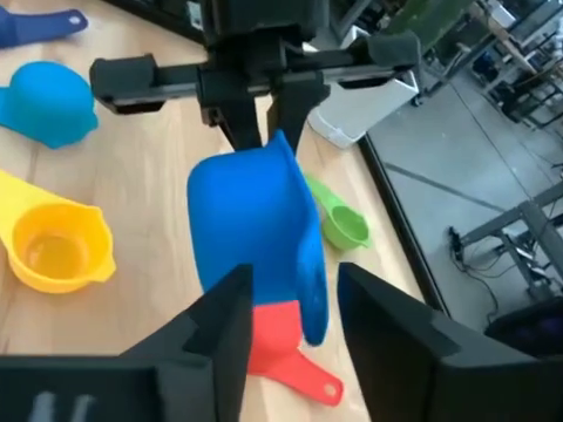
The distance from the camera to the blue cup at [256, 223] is 5.8 in.
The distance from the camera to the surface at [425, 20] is 20.5 in.
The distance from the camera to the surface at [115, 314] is 10.8 in.
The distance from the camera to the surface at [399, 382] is 2.8 in.
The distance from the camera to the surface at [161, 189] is 14.4 in.
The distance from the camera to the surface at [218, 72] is 8.1 in.
